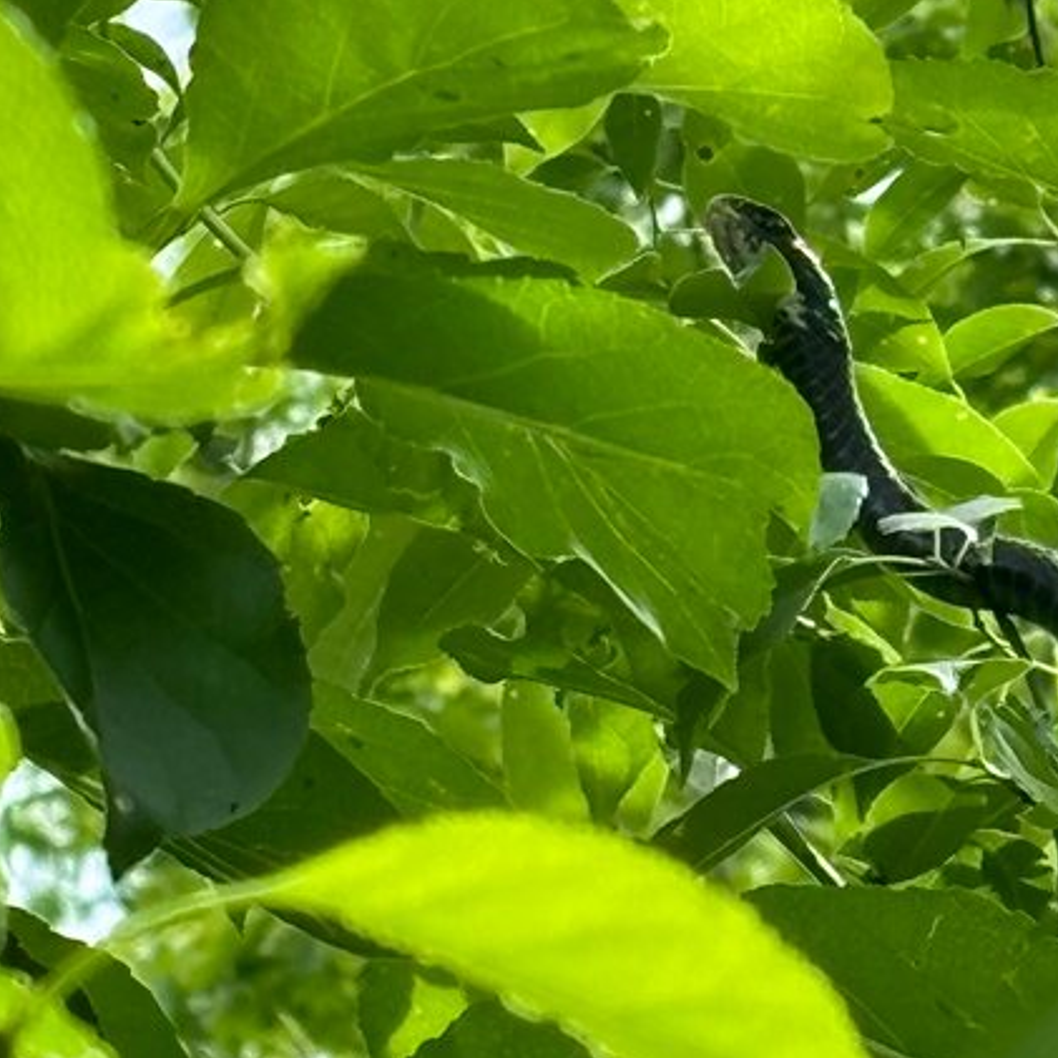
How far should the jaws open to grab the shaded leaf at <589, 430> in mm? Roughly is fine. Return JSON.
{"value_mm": 52}
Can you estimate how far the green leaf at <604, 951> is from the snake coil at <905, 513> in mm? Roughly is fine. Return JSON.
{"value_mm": 678}
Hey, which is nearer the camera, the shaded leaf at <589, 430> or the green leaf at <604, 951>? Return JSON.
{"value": "green leaf"}
